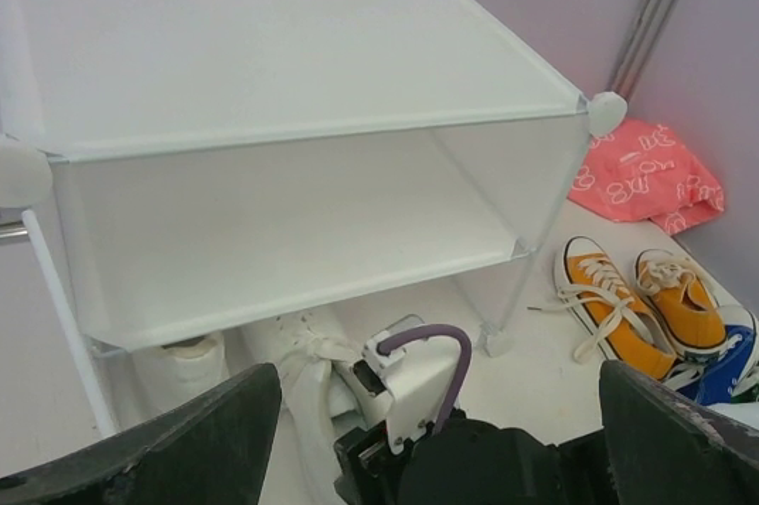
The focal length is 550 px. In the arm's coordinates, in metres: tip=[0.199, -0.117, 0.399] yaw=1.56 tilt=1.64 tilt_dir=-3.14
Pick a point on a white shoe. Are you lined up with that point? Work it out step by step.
White shoe: at (183, 371)
Going straight down, the gripper lands at: (398, 487)
Offset right in the image ≈ -0.159 m
Offset up in the image ≈ 0.188 m
Image right, in the arm's axes = (cos(yaw), sin(yaw)) = (cos(1.56), sin(1.56)) = (0.011, 1.000)
Image up, in the arm's axes = (-sin(yaw), cos(yaw)) = (-1.000, 0.011)
Move = offset right · image right + offset up · image up = -0.159 · (0.011, 1.000) + 0.188 · (-1.000, 0.011) = (-0.190, -0.157) m
Goal = tip + move = (0.199, -0.117) + (-0.190, -0.157) = (0.009, -0.274) m
Distance to move = √((-0.190)² + (-0.157)²) = 0.246 m
Lined up (within 0.02 m)? 0.246 ≥ 0.02, so no
